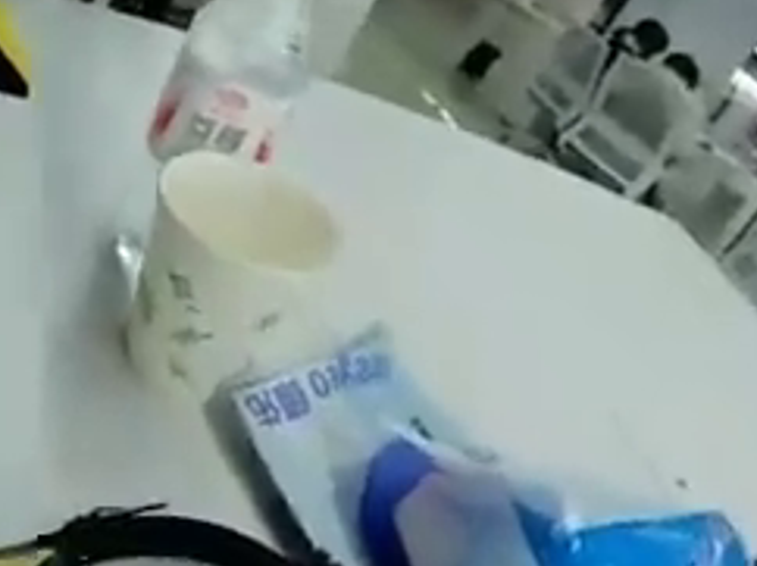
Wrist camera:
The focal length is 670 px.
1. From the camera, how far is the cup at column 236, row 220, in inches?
About 10.4 inches
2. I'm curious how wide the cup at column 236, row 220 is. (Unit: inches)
About 2.4 inches
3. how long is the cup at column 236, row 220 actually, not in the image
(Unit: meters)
About 0.092 meters
